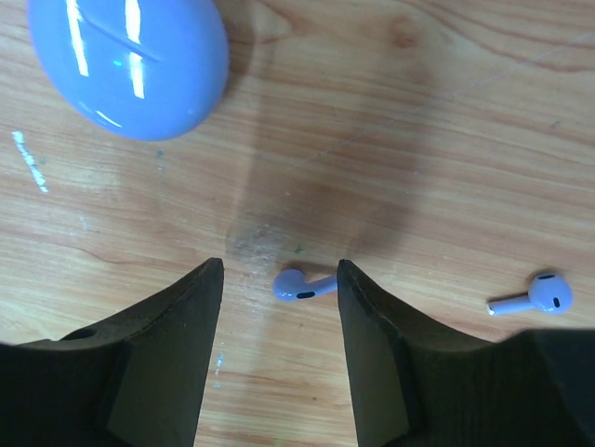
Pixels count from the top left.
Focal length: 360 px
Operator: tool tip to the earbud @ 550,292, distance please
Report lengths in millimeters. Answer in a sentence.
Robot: It measures 114 mm.
